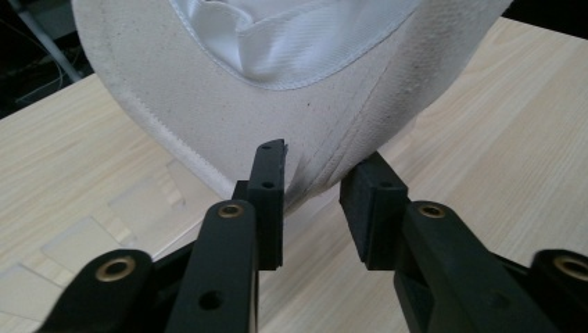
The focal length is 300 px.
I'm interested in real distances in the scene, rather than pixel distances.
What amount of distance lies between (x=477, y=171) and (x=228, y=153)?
7.67 inches

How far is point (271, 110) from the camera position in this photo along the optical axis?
0.156m

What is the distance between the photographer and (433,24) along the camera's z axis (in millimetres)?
65

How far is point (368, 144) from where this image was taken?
0.090 meters

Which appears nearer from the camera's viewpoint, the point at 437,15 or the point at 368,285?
the point at 437,15

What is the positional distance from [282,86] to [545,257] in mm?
125

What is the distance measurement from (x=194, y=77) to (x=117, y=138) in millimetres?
182

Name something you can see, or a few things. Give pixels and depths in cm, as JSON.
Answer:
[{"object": "cap", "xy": [208, 89], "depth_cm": 17.1}]

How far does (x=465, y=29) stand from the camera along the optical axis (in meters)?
0.067

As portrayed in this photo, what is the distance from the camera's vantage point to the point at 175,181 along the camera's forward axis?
0.197 meters

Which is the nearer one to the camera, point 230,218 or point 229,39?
point 230,218

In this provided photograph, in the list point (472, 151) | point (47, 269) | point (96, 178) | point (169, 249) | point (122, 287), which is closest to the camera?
point (122, 287)

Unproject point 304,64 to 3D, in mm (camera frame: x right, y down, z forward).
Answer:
(5, -50, 146)

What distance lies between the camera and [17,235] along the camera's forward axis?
244 mm

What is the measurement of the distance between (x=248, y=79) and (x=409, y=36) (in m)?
0.112

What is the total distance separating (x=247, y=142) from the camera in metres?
0.163

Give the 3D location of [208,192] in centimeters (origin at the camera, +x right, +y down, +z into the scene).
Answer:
(-6.5, 1.9, 22.8)

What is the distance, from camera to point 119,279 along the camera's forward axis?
0.055 metres
